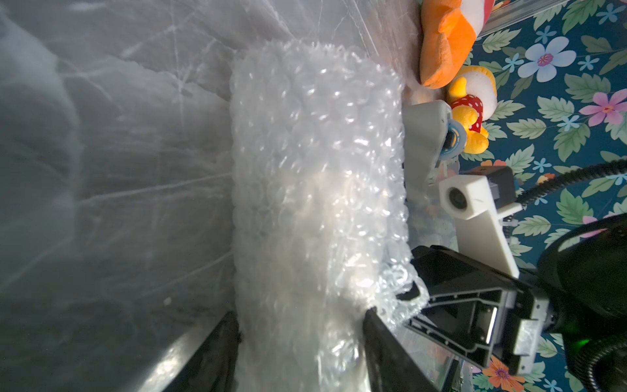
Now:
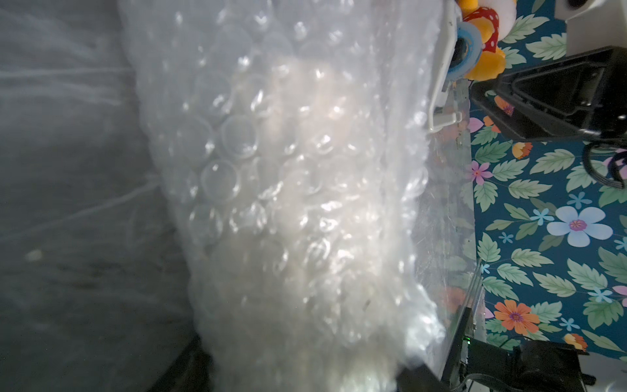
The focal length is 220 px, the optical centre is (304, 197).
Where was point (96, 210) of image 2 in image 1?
[201, 270]
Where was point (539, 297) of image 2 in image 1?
hidden
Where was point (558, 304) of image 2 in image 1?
[541, 364]
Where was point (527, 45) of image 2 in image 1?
[508, 124]
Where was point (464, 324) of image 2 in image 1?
[451, 377]
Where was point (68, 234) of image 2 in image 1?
[185, 286]
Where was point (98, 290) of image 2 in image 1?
[194, 327]
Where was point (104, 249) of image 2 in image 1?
[202, 297]
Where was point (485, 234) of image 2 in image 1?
hidden
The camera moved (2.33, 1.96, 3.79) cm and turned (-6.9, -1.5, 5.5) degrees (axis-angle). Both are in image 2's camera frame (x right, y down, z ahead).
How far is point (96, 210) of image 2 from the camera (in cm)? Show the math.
Match in image 1: (201, 270)
Lens distortion: small
With the camera's turn undone = (201, 270) rotated by (6.9, 1.5, -5.5) degrees = (217, 250)
Shift in x = 217 - 96 = 121 px
Pixels from centre = 217 - 304 = -87 px
Depth = (focal length · move right - pixels from centre · move ahead) / shift = (220 · 2.33 - (-87) · 3.79) / 121 = (512.6 - (-329.73)) / 121 = 842.33 / 121 = 7.0 cm
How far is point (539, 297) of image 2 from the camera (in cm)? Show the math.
Match in image 1: hidden, so can't triangulate
Depth by eye ≈ 54.1 cm
